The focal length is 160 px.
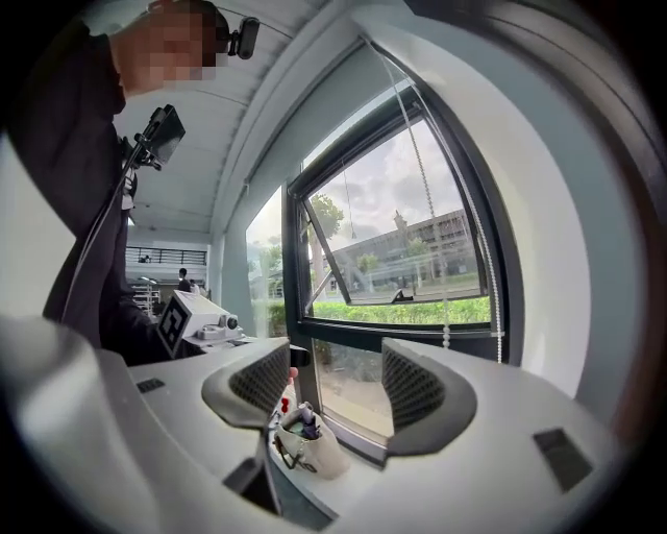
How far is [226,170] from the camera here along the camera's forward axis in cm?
161.2

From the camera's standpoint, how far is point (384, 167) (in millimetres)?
636

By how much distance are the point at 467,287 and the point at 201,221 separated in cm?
442.6

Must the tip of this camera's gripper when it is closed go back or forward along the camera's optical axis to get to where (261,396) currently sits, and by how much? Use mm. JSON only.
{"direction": "back", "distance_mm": 34}

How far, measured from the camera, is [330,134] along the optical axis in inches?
25.33

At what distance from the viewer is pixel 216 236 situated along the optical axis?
3.219m

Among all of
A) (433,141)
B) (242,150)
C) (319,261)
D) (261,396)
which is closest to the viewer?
(261,396)

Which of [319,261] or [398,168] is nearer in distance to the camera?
[398,168]

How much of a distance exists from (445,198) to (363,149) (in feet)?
1.340

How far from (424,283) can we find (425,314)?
0.501 feet

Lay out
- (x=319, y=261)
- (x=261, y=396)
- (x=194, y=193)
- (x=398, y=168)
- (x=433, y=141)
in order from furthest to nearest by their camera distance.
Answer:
(x=194, y=193) > (x=319, y=261) > (x=398, y=168) > (x=433, y=141) > (x=261, y=396)

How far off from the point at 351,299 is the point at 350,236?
402mm

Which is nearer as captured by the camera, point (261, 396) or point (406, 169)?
point (261, 396)

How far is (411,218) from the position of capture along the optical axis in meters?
0.634

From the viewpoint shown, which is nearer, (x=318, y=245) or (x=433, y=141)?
(x=433, y=141)

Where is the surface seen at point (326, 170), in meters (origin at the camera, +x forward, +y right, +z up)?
(0.741, -0.038, 0.479)

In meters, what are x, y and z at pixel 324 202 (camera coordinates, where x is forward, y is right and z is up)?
(0.908, -0.057, 0.365)

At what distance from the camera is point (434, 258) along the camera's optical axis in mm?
637

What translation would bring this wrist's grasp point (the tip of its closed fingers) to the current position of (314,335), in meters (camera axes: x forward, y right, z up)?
(0.619, -0.090, -0.296)

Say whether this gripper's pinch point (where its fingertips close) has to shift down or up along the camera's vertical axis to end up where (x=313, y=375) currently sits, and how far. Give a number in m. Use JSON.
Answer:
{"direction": "down", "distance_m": 0.586}

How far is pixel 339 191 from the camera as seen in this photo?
82.6 cm

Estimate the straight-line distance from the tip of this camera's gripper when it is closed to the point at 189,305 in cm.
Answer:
18.7

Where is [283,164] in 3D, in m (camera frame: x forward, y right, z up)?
(0.984, -0.355, 0.706)

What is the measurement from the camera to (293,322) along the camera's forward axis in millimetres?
827

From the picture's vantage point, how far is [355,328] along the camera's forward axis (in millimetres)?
547

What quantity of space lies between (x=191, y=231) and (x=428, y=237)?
4.835 metres

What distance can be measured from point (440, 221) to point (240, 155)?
1.961m
